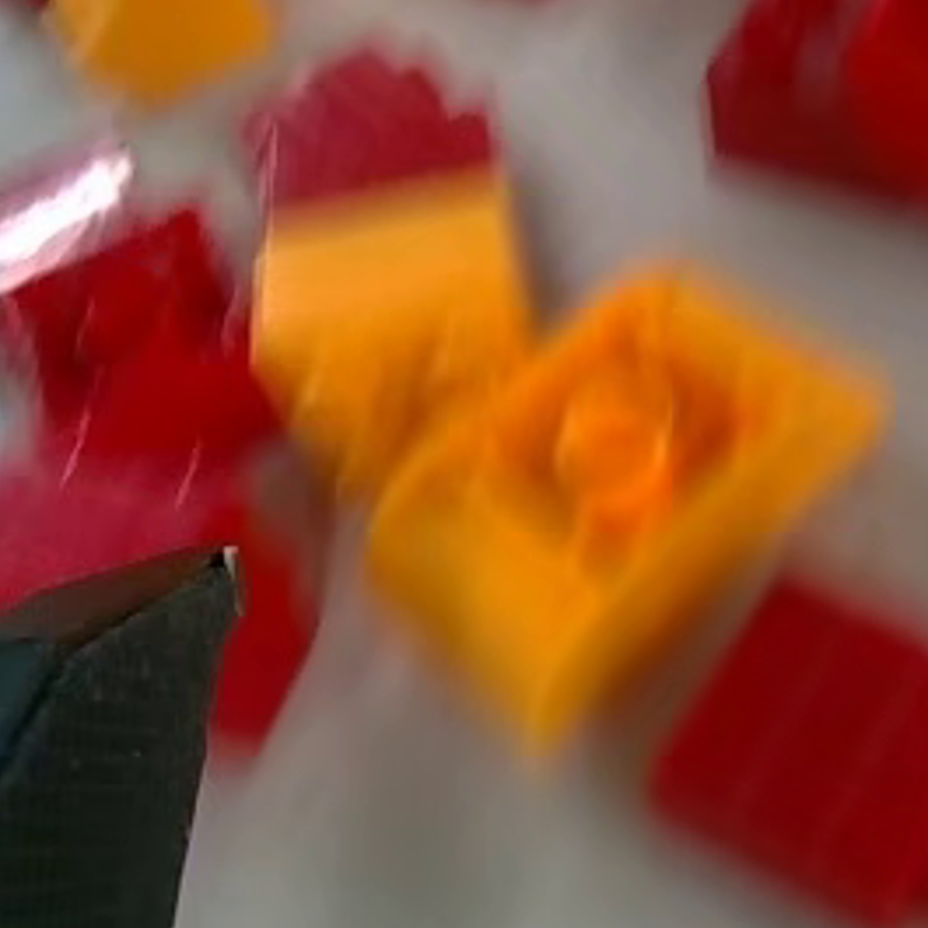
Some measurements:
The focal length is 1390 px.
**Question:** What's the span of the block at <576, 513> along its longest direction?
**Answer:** 2.0 inches

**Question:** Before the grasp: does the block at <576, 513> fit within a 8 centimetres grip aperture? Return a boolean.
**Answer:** true

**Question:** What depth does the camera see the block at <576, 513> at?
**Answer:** 5.7 inches

